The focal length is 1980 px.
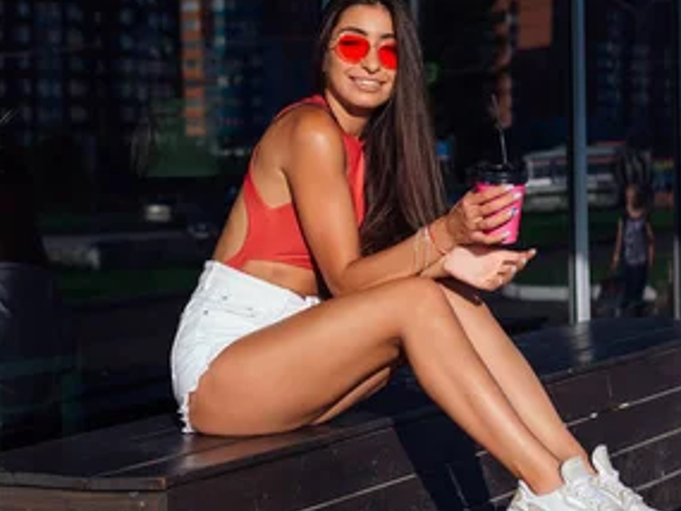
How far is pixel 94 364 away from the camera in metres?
4.13

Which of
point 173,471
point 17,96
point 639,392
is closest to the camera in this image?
point 173,471

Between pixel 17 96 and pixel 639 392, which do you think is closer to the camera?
pixel 17 96

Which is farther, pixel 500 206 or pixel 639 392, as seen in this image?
pixel 639 392

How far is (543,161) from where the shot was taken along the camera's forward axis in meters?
5.92

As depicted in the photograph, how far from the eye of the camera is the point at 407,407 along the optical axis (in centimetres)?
402

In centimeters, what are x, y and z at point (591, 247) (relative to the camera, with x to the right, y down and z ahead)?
(78, -3, 614)

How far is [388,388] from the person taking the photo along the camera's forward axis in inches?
170

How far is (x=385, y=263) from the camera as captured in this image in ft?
12.0

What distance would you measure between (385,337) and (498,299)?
2066 millimetres

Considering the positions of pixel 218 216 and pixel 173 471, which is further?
pixel 218 216

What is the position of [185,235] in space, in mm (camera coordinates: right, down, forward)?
(-339, -44, 4335)

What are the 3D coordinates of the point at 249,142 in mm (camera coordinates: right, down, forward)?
(-205, -256, 4473)

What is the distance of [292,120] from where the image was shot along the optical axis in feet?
12.5

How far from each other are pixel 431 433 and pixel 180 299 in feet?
2.24

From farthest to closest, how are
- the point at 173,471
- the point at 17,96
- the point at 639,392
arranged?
the point at 639,392
the point at 17,96
the point at 173,471

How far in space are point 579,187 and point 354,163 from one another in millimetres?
2250

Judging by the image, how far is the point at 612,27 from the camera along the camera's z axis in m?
6.26

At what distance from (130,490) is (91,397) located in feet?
3.25

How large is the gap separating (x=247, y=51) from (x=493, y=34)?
4.44ft

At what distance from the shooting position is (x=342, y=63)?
3.91 metres

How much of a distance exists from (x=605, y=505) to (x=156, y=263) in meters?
1.32

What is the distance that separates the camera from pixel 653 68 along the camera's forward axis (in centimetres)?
653
